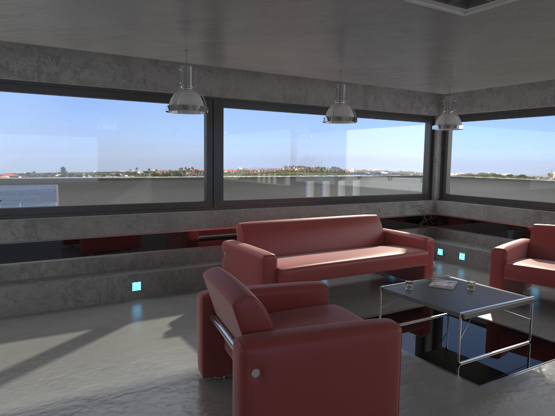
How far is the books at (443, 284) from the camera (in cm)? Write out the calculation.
Opposite edges: (431, 282), (455, 285)
Real span ≈ 25.3 cm
Apparent span = √((455 − 431)² + (285 − 282)²) = 24 px
Focal length ≈ 480 px
Distance from the camera = focal length × real span / apparent span = 480 × 25.3 / 24 = 506.0 cm
